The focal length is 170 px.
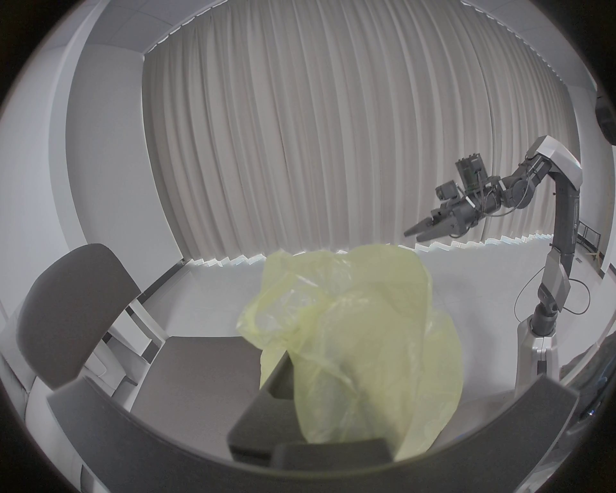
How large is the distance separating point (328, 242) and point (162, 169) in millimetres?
1941

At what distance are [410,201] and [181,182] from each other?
217.6 cm

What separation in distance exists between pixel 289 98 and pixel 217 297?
1.671 m

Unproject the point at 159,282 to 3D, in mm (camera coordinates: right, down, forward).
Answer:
(-1657, 389, 1437)

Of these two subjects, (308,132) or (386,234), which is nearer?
(308,132)

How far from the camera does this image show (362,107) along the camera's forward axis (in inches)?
37.88

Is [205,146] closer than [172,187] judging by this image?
Yes

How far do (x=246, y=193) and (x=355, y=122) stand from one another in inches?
42.81

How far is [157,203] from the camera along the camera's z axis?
56.88 inches

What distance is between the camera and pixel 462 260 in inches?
44.60

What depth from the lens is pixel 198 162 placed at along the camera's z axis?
1.306m

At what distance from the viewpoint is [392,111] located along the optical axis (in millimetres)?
932

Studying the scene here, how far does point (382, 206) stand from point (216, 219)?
155.3 cm

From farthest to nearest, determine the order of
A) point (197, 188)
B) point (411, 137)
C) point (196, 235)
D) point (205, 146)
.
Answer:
point (196, 235)
point (197, 188)
point (205, 146)
point (411, 137)

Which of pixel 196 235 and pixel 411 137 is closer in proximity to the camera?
pixel 411 137

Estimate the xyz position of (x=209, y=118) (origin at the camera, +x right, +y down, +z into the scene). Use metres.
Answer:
(-0.882, -1.150, 1.111)

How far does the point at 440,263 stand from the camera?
117.9 centimetres

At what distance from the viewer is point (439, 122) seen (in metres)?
0.893

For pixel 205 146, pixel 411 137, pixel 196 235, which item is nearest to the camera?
pixel 411 137

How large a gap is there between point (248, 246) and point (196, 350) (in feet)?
4.456

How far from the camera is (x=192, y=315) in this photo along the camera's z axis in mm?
1054

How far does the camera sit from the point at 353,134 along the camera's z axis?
1090 millimetres

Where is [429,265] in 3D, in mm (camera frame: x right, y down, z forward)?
(1006, 150, 1192)
